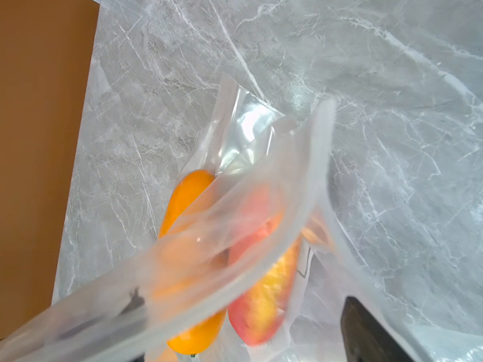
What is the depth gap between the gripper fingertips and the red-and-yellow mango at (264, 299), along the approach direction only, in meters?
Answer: I'd say 0.085 meters.
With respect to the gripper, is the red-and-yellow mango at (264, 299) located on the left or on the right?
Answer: Hmm, right.
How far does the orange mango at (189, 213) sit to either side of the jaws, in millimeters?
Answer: 59 millimeters to the left to line up with the orange mango at (189, 213).
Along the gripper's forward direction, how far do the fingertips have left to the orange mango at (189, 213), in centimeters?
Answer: About 16.5 centimeters along the axis.
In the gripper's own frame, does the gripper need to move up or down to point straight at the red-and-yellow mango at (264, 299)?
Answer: In the gripper frame, the vertical direction toward the red-and-yellow mango at (264, 299) is down.
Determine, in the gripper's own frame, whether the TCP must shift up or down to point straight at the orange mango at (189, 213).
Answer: In the gripper frame, the vertical direction toward the orange mango at (189, 213) is down.
